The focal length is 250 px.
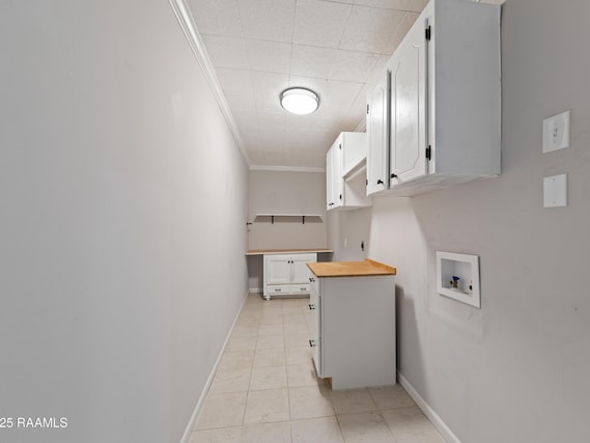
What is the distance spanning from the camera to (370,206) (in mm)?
2739

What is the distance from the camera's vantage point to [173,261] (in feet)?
4.58

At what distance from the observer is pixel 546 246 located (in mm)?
929

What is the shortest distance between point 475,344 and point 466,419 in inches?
17.2

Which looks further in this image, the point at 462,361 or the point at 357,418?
the point at 357,418

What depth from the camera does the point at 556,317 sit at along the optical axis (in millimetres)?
899

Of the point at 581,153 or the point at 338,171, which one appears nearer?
the point at 581,153

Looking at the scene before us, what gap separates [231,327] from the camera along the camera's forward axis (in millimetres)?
3108

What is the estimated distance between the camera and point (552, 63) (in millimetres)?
913

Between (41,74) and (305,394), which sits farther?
(305,394)

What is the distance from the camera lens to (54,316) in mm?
672

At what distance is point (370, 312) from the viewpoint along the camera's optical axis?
2.01 meters

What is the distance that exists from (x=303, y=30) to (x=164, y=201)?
4.43 ft

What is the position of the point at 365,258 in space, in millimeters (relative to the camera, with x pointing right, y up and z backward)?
(841, -437, -2931)

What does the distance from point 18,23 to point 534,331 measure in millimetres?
1850

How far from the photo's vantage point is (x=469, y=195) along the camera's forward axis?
51.3 inches

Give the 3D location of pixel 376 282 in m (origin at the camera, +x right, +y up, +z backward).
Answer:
(0.68, -0.50, -2.03)

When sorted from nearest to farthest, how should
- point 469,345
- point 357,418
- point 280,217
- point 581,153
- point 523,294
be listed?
point 581,153, point 523,294, point 469,345, point 357,418, point 280,217

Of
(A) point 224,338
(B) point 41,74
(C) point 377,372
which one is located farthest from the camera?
(A) point 224,338

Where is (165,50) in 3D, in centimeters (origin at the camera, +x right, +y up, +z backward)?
(-64, 86, -130)

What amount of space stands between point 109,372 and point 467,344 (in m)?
1.62

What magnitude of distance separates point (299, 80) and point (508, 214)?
1841 mm

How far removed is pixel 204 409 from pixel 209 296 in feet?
2.51
